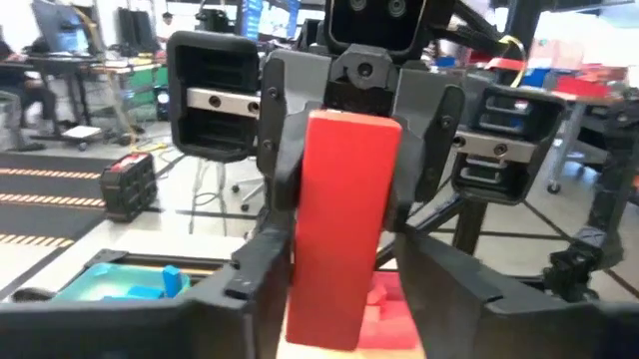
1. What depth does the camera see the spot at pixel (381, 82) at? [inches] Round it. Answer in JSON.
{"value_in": 6}
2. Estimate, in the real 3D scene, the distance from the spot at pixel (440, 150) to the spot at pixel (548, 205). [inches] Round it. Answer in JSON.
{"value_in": 142}
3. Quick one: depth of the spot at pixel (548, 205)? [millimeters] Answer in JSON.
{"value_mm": 3061}
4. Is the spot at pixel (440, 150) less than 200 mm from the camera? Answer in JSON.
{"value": true}
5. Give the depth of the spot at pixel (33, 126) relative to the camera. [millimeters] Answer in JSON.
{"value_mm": 3804}
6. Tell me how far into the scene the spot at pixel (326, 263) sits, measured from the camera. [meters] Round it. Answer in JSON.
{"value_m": 0.11}
